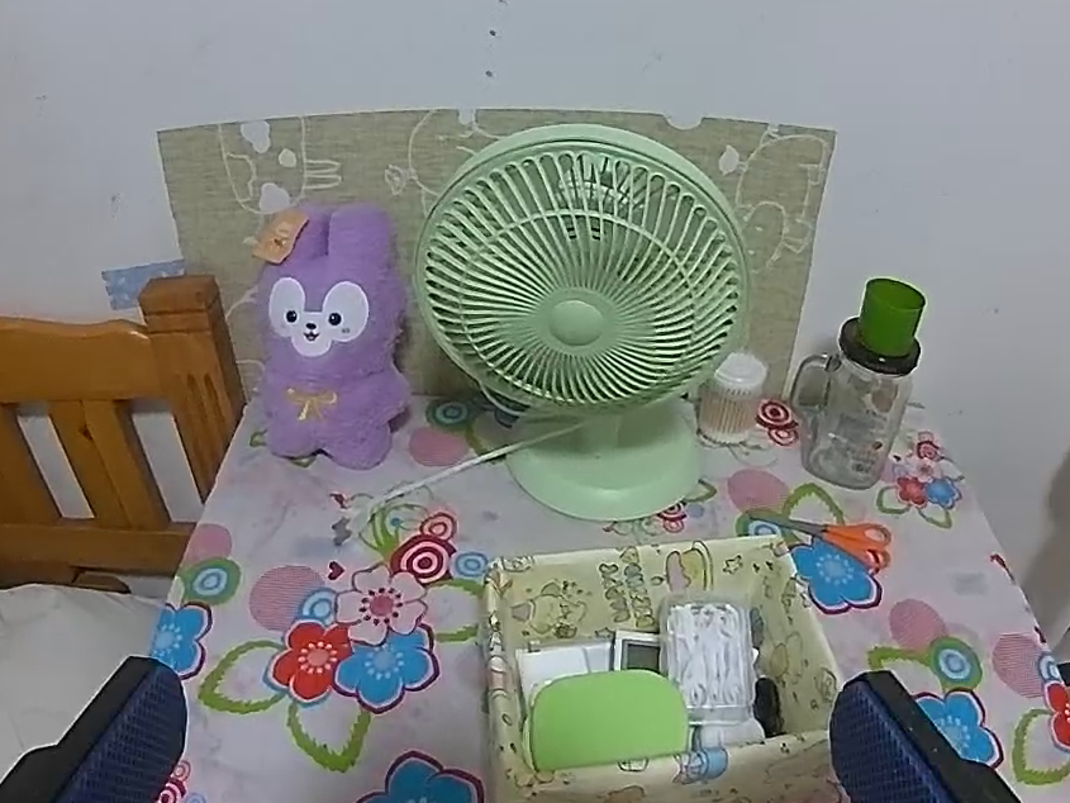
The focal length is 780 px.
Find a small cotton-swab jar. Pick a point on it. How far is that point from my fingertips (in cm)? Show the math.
Where the fingertips would meet: at (501, 645), depth ≈ 13.1 cm
Small cotton-swab jar: at (733, 398), depth ≈ 68.4 cm
Ahead = object depth − fingertip depth = 68.4 − 13.1 = 55.3 cm
Right of the fingertips ≈ 20.9 cm
Down from the fingertips ≈ -7.5 cm
Distance = √(ahead² + right² + down²) = √(55.3² + 20.9² + (-7.5)²) = 59.6 cm
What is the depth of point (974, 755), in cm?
44.5
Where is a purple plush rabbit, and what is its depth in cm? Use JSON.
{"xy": [329, 343], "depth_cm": 63.5}
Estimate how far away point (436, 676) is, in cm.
52.3
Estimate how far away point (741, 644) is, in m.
0.470
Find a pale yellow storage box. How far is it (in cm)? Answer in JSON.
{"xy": [651, 783], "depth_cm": 36.6}
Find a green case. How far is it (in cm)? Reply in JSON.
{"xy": [607, 717], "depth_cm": 42.9}
